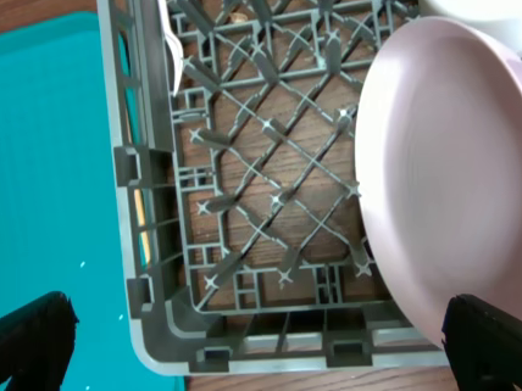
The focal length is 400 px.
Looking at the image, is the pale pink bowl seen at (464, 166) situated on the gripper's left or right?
Right
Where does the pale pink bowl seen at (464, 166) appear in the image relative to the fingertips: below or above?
Above
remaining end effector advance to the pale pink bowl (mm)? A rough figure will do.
133 mm
